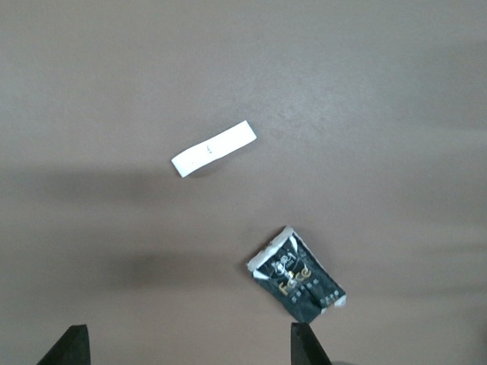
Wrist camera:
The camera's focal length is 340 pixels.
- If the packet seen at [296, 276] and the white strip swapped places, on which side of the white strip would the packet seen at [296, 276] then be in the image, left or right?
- Left.
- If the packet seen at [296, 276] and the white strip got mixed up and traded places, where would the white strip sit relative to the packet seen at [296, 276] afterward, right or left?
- Right.
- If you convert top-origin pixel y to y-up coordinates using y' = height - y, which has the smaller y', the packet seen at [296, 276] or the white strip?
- The packet.
